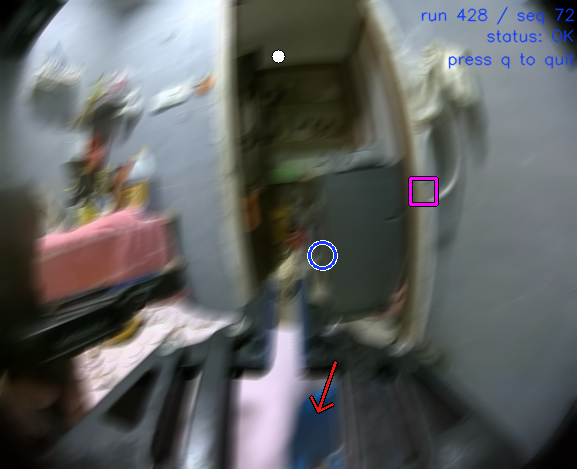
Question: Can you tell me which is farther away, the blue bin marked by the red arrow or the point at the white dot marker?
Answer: Of the blue bin marked by the red arrow and the point at the white dot marker, the camera is farther from the point at the white dot marker.

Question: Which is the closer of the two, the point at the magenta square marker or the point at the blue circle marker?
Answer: Between the point at the magenta square marker and the point at the blue circle marker, the one more in the foreground is the point at the magenta square marker.

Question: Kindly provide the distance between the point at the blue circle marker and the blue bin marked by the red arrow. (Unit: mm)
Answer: The Euclidean distance from the point at the blue circle marker to the blue bin marked by the red arrow measures 1154 mm.

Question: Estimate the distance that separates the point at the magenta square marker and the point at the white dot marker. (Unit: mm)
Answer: The actual distance between the point at the magenta square marker and the point at the white dot marker is close to 1946 mm.

